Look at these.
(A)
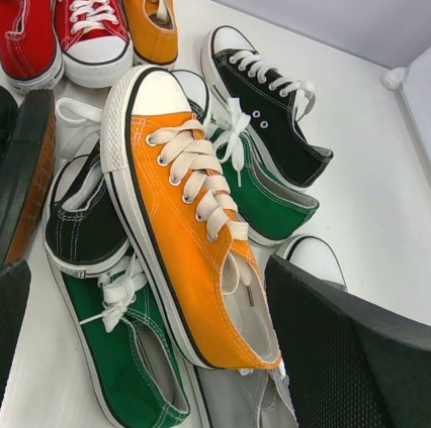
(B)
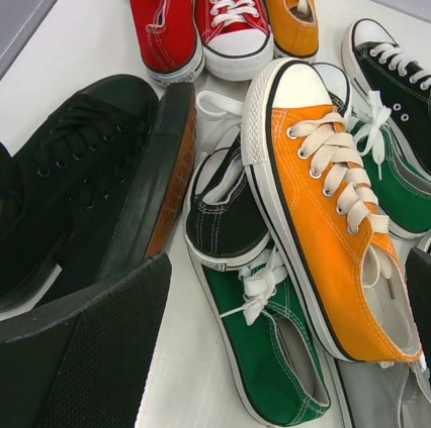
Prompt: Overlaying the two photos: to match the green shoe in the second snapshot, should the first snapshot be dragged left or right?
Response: right

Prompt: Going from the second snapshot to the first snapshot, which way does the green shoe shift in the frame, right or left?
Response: left

